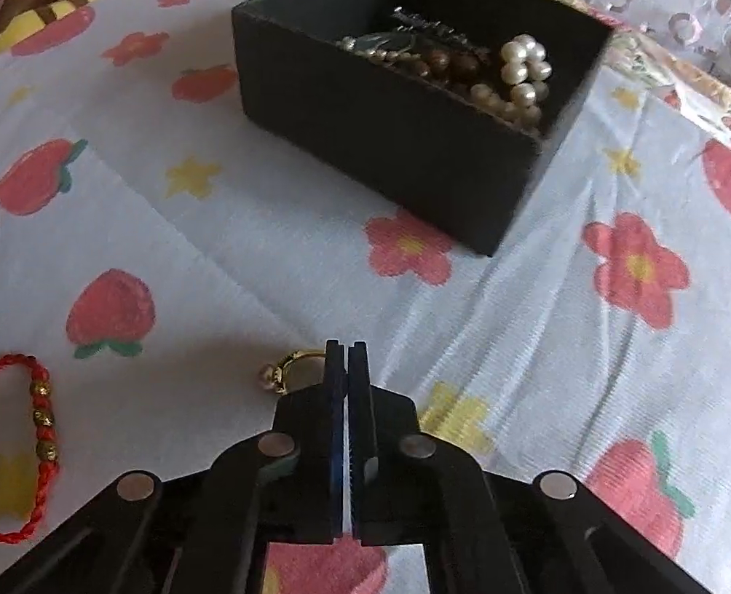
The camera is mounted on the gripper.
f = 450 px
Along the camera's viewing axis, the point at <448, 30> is 0.209 m out.
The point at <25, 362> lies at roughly 0.122 m from the camera.
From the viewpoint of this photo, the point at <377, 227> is 0.163 m away.
